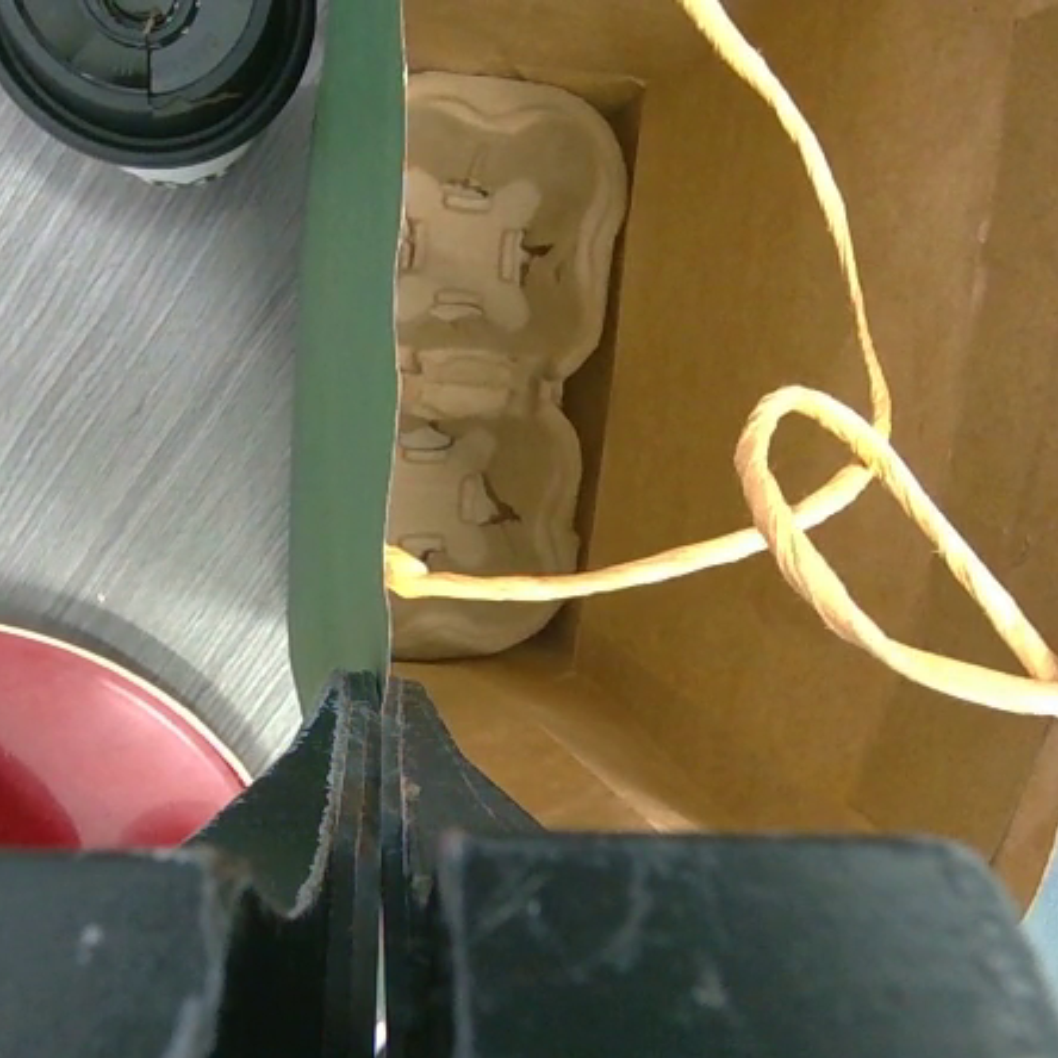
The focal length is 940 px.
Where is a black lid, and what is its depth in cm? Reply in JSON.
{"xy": [165, 84], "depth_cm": 23.7}
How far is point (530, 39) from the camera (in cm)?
28.4
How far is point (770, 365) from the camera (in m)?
0.23
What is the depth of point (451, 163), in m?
0.33
